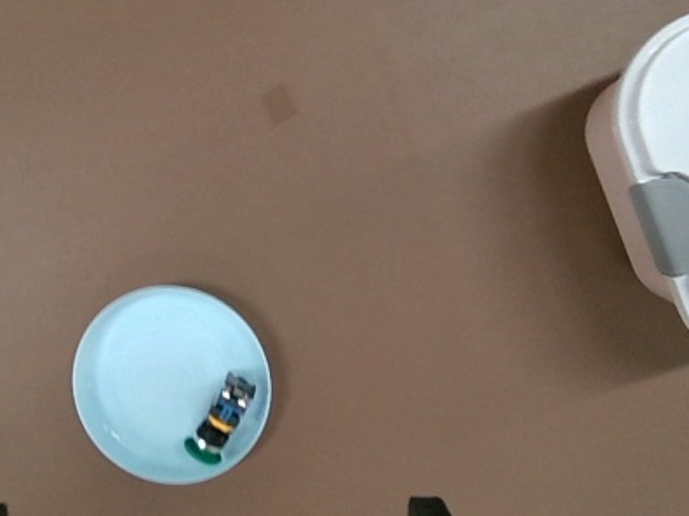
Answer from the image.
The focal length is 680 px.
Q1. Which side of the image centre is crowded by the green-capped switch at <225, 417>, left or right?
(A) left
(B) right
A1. A

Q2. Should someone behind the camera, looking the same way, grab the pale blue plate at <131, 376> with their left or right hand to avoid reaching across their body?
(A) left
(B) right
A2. A

